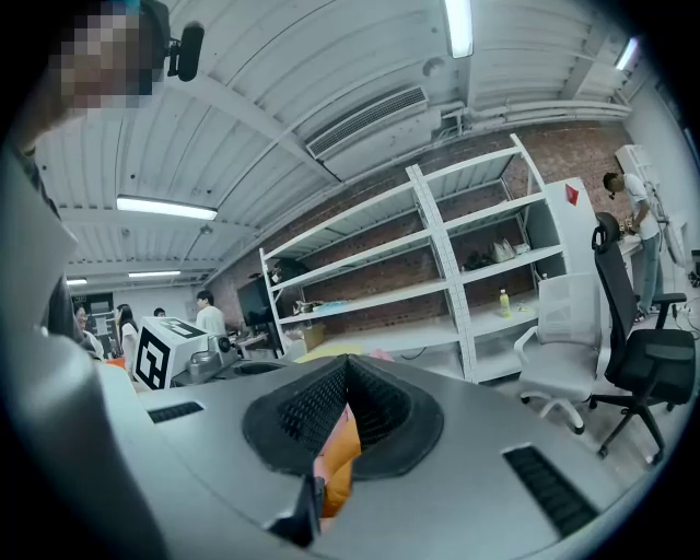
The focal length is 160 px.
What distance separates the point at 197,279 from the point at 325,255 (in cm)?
511.9

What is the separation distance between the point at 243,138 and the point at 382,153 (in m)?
1.53

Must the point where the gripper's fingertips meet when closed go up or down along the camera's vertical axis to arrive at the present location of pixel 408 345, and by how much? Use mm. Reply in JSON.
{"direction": "down", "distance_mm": 504}

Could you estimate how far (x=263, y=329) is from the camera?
2880 millimetres

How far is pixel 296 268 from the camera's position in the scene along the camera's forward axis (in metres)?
2.04

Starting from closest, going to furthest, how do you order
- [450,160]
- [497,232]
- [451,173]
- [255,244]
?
[451,173], [497,232], [450,160], [255,244]

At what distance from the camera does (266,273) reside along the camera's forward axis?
2007 millimetres

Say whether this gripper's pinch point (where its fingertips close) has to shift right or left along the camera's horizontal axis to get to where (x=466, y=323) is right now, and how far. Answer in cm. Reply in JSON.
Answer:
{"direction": "right", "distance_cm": 87.3}

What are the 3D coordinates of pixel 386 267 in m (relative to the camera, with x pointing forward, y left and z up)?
(1.989, -0.434, 0.126)

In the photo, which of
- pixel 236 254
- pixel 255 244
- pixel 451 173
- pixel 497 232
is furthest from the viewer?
pixel 236 254

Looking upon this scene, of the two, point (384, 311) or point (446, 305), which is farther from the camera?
point (384, 311)

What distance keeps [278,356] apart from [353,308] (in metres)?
2.06

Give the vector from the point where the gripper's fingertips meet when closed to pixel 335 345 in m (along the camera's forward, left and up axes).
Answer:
(1.723, 0.177, -0.727)

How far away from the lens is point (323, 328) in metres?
2.09

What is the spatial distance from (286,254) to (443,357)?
226.4 centimetres

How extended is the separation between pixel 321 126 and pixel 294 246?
1.40 m

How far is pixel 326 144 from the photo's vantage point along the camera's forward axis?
1413 millimetres

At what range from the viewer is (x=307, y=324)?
2451mm

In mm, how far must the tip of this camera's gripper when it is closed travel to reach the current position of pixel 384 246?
1295

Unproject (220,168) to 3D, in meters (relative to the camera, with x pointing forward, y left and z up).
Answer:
(1.430, 1.535, 1.279)

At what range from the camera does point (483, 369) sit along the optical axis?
1.08m

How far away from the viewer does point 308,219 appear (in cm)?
248.9

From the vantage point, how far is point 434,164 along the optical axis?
1.67m

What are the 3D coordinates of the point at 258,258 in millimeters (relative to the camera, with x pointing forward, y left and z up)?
(3106, 1884, 389)

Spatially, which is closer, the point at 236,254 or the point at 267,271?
the point at 267,271

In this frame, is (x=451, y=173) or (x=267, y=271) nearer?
(x=451, y=173)

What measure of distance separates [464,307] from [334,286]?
165.6 centimetres
